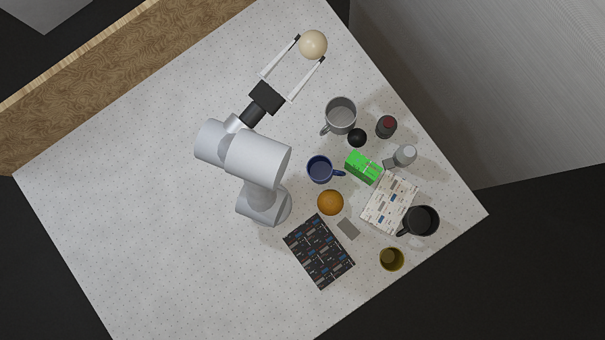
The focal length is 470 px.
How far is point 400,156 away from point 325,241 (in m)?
0.323

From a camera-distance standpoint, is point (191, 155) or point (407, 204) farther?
point (191, 155)

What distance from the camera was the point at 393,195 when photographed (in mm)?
1286

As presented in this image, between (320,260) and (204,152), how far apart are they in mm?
496

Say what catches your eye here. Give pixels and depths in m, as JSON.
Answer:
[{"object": "box", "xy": [389, 202], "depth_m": 1.285}, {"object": "bottle", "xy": [404, 155], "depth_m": 1.218}, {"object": "ball", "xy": [312, 44], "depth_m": 1.029}, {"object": "cup", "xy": [391, 259], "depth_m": 1.326}]

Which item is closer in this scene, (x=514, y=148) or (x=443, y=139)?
(x=514, y=148)

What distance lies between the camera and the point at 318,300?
4.371 feet

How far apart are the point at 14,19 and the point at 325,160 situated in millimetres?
2028

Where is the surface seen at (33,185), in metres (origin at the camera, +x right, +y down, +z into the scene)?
(-0.818, 0.046, 1.429)

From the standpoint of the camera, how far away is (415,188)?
1284mm

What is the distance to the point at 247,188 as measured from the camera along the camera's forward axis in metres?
1.058

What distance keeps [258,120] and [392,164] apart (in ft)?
1.479

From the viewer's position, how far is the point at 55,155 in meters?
1.434

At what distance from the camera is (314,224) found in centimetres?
134.6

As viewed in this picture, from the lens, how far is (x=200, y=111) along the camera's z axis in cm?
141.6

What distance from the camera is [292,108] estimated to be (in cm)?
139.6

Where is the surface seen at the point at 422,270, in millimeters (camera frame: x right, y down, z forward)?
(545, 459, 2137)

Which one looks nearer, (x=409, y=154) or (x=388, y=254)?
(x=409, y=154)
